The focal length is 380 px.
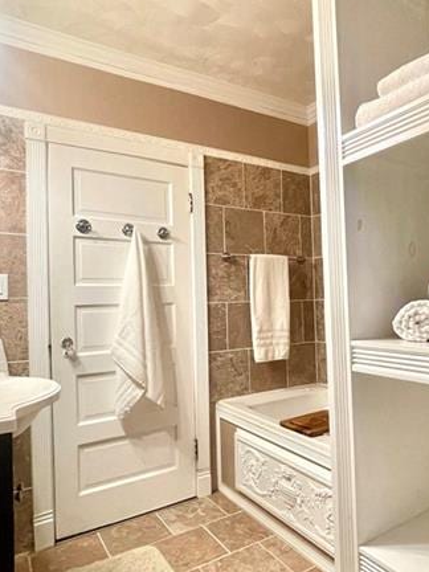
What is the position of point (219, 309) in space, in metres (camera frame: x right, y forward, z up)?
(0.05, 2.32, -0.15)

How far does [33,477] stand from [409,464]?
1.70 m

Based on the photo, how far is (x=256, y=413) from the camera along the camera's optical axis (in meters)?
2.02

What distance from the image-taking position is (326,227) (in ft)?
2.76

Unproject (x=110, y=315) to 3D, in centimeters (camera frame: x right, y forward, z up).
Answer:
(-51, 208, -16)

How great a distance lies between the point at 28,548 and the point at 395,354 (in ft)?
6.41

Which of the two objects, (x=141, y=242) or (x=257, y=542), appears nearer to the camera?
(x=257, y=542)

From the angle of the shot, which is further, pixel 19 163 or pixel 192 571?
pixel 19 163

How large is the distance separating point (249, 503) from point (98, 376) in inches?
40.4

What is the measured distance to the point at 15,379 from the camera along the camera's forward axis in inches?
54.1

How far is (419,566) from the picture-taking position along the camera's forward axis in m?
0.70

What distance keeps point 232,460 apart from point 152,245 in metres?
1.25

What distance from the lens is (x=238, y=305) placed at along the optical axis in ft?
7.76

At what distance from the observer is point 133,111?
2182 millimetres

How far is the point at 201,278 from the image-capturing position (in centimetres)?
227

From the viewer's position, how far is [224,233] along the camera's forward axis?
2344 millimetres

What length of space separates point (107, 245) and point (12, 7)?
109 centimetres

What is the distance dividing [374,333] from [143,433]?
5.36 feet

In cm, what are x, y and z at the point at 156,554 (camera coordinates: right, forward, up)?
(-24, 171, -118)

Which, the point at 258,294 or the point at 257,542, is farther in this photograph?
the point at 258,294

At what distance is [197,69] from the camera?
2.25 metres

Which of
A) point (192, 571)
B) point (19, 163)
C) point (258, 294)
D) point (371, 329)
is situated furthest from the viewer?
point (258, 294)

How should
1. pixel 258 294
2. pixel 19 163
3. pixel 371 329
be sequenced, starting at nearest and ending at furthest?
pixel 371 329 → pixel 19 163 → pixel 258 294
